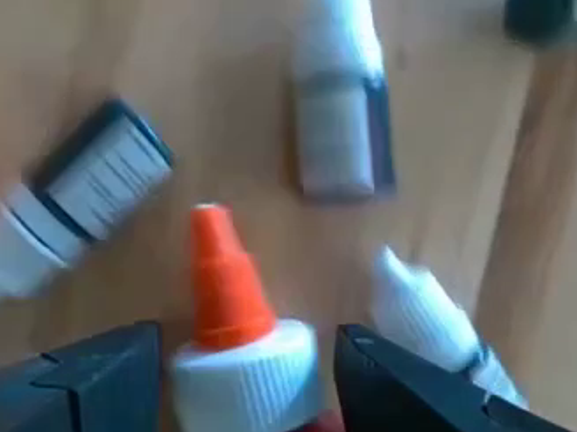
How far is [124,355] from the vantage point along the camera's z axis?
84 millimetres

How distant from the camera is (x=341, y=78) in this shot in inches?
4.31

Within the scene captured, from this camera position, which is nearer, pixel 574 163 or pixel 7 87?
pixel 7 87

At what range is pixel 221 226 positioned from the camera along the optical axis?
10.3cm

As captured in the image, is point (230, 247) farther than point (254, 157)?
No

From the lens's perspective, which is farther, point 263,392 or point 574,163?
point 574,163

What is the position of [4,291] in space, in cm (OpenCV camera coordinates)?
(-5.3, 1.4, 9.9)

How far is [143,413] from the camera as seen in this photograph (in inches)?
3.35

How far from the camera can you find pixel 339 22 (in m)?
0.111

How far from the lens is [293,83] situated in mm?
126

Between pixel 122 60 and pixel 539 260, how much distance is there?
0.103 meters

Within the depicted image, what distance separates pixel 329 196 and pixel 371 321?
0.110 feet

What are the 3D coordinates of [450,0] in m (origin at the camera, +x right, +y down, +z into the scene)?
(0.035, -0.047, 0.135)

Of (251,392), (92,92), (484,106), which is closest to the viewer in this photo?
(251,392)

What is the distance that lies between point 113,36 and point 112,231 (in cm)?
4.1

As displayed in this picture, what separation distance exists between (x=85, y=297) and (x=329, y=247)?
0.176ft

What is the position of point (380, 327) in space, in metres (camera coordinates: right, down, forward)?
(0.018, 0.023, 0.121)

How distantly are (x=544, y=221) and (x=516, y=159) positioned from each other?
1.6 centimetres

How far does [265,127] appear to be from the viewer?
0.125 m

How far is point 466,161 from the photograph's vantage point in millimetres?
136

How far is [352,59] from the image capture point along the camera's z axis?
11.0cm

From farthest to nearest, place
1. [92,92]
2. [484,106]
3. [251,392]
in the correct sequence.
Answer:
[484,106] → [92,92] → [251,392]
